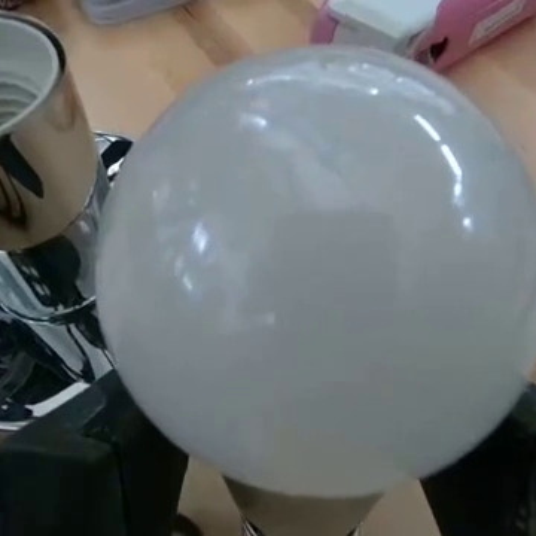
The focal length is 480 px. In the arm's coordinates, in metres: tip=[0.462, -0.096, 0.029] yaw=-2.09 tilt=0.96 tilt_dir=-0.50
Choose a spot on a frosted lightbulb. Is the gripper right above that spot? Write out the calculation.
Frosted lightbulb: at (325, 268)
Spot straight below the gripper: (297, 347)
Offset right in the picture ~ -0.001 m
Offset up in the picture ~ -0.017 m (measured in the arm's xy plane; from this camera angle, the point appears above the landing spot)
Picture right, in the arm's axes = (cos(yaw), sin(yaw)) = (cos(-2.09), sin(-2.09)) = (-0.496, -0.868)
Picture up, in the arm's axes = (-sin(yaw), cos(yaw)) = (0.868, -0.496)
Move = offset right * picture right + offset up * picture up = -0.001 * (-0.496, -0.868) + (-0.017) * (0.868, -0.496) = (-0.014, 0.009) m
Goal = tip + move = (0.462, -0.096) + (-0.014, 0.009) = (0.448, -0.087) m
Length of the move = sqrt((-0.014)**2 + 0.009**2) = 0.017 m
Lined up (within 0.02 m)? 0.017 < 0.02, so yes
